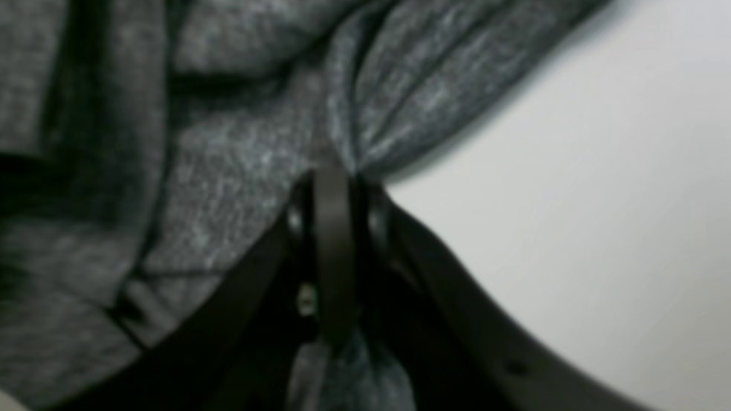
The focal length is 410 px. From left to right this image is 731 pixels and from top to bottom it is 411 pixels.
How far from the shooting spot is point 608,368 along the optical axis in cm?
11.3

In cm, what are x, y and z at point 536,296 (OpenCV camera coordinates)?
(4.8, 2.6, 11.4)

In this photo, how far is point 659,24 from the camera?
10.9 cm

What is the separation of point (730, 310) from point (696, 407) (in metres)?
0.029

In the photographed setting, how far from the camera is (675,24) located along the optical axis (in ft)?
0.354

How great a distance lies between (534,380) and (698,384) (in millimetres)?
95

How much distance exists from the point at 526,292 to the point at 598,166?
3.8 centimetres

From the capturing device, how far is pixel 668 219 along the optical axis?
109 millimetres

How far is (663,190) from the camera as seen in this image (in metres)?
0.109

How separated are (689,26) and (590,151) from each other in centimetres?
3.9

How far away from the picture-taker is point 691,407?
0.113 meters

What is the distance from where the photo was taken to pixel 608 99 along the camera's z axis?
0.110m

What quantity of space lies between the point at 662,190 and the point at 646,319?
0.035 m

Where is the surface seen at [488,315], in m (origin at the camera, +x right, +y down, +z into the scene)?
(0.020, 0.018, 0.067)

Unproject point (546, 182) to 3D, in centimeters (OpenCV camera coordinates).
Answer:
(4.9, -0.6, 11.2)

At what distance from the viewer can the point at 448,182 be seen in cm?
11.5

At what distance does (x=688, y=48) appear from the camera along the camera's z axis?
10.7 centimetres
